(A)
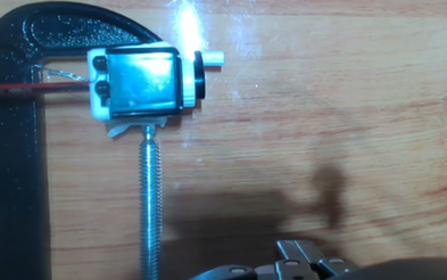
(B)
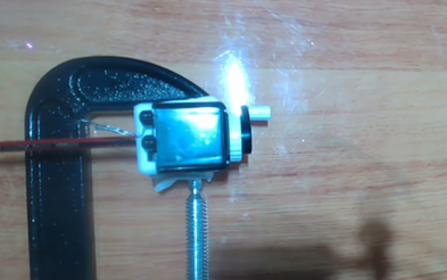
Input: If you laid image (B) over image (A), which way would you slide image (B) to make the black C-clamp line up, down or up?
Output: up
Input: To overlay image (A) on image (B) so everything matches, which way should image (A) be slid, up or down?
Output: down
